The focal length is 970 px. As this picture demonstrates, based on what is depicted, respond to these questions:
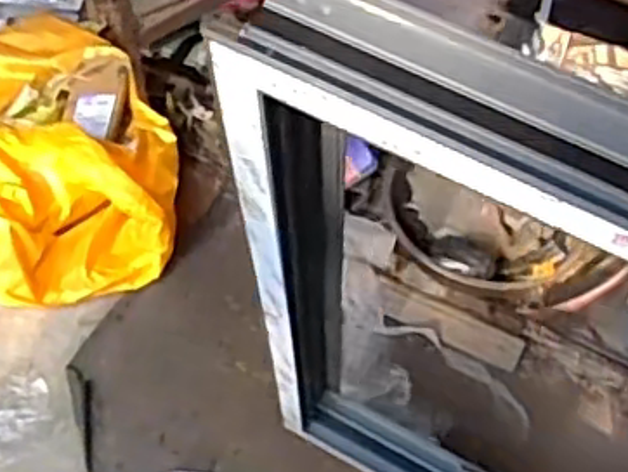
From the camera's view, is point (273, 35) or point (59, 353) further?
point (59, 353)

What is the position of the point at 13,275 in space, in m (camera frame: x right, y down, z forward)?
(-0.534, 0.069, 1.711)

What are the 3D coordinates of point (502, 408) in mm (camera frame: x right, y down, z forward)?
(330, 302, 1708)

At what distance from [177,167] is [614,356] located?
0.875 m

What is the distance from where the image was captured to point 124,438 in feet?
5.367

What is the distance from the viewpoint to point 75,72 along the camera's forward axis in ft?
6.437

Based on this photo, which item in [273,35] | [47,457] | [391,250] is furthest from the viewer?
[391,250]

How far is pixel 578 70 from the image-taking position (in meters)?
1.732

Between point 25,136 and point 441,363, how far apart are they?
0.849m

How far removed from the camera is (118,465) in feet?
5.264

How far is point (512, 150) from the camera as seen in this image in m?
0.545

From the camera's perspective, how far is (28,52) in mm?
2007

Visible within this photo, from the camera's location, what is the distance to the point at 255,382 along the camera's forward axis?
1.707m

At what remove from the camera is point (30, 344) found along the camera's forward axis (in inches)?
68.24

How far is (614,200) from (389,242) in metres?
1.270

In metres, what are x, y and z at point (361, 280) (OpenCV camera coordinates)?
(0.088, 0.082, 1.793)

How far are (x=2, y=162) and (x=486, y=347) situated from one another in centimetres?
92.7

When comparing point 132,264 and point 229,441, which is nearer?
point 229,441

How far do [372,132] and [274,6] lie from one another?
0.344 ft

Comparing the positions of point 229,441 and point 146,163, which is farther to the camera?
point 146,163

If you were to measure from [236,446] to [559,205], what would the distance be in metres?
1.203

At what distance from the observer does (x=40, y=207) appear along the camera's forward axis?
174.1cm

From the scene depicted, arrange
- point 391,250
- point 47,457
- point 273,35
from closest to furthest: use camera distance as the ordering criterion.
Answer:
point 273,35 → point 47,457 → point 391,250
